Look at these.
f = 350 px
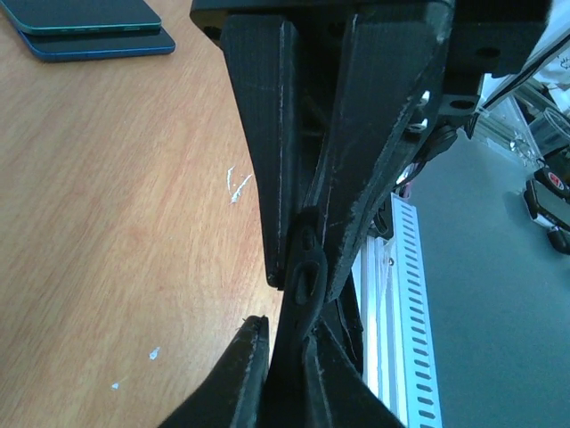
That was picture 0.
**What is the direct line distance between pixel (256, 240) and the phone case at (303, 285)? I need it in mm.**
236

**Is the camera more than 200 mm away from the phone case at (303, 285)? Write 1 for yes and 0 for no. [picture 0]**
0

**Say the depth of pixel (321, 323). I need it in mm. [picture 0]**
86

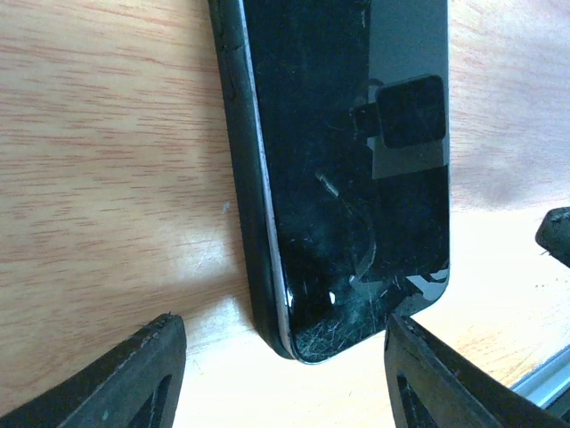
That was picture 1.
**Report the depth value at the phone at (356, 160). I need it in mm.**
105

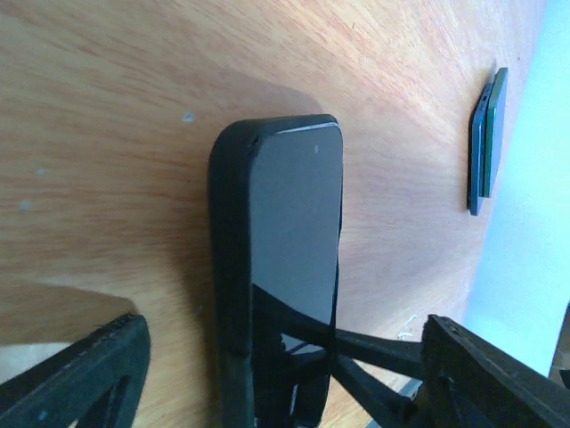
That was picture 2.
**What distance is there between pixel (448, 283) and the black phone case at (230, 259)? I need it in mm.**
411

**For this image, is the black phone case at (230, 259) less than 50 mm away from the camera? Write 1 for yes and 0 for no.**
0

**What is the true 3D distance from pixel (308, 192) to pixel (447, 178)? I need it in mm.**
239

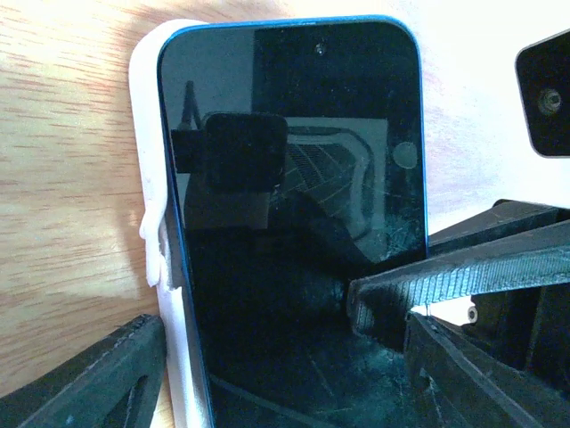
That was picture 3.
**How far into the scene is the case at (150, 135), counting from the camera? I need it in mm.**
86

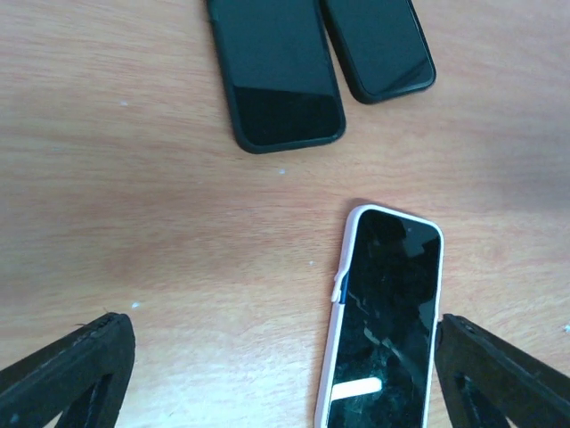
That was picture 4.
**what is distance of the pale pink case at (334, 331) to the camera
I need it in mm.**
214

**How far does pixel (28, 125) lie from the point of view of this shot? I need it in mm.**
177

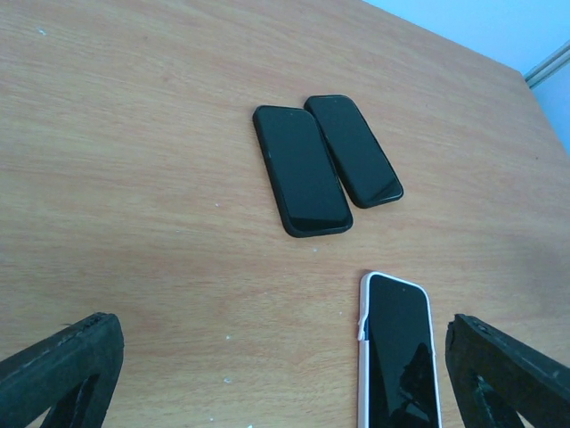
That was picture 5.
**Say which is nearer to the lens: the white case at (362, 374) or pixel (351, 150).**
white case at (362, 374)

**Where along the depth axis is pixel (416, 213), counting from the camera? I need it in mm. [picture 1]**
121

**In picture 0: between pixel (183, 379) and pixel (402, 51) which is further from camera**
pixel (183, 379)

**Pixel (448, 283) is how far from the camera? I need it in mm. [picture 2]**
436

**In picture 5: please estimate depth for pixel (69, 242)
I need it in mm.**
241

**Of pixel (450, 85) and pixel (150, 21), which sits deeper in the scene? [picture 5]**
pixel (450, 85)

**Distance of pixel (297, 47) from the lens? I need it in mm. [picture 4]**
227

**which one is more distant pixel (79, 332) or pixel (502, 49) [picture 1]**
pixel (502, 49)

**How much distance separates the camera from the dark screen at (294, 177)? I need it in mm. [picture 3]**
97

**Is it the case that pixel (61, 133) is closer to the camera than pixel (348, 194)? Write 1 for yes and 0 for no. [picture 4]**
1

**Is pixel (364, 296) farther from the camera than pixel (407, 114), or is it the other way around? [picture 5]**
pixel (407, 114)

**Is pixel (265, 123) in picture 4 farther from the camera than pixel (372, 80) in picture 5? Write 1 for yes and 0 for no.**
0

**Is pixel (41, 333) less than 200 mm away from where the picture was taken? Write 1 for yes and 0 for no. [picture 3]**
1

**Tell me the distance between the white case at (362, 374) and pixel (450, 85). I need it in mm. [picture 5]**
543

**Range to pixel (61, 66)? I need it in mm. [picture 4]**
186

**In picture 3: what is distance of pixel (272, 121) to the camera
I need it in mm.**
94

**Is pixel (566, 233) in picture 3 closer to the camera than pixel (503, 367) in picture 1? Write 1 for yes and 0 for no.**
1

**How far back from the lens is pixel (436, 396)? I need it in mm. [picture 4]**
241

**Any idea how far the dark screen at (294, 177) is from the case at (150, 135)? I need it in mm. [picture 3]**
39

